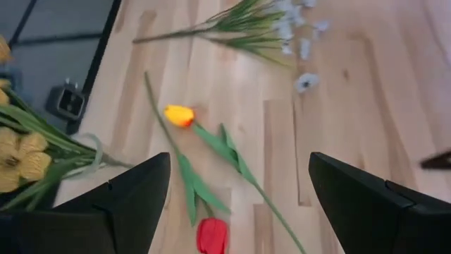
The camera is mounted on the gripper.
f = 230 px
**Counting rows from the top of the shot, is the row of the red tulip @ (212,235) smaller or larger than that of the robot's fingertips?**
larger

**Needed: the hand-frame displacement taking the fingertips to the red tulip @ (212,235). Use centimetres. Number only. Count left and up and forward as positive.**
[2.3, -12.9, 8.0]

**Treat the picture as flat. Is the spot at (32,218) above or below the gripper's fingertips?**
below

